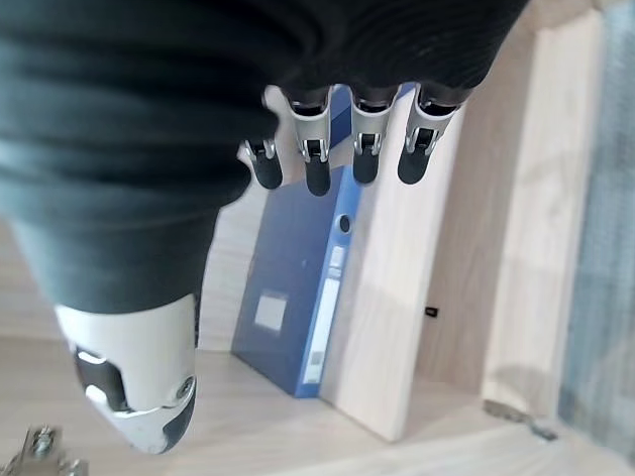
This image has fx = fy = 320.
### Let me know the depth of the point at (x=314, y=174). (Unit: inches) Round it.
Around 7 inches.

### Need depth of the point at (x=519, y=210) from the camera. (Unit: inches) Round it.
Around 26 inches.

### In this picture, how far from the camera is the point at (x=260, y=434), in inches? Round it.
Around 9 inches.

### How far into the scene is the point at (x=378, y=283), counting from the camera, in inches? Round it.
Around 15 inches.

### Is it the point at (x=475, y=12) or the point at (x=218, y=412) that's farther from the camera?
The point at (x=218, y=412).

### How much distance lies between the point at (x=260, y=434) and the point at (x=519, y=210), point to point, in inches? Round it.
Around 25 inches.

